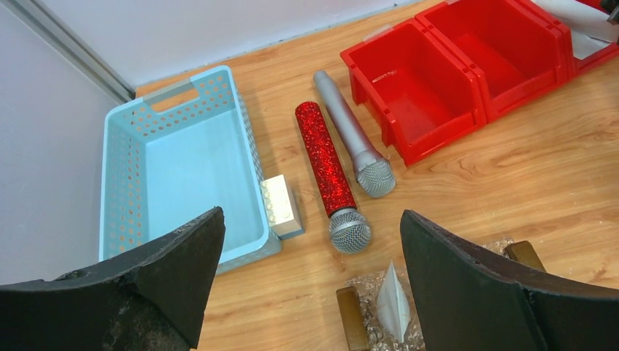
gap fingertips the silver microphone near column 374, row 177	254 millimeters
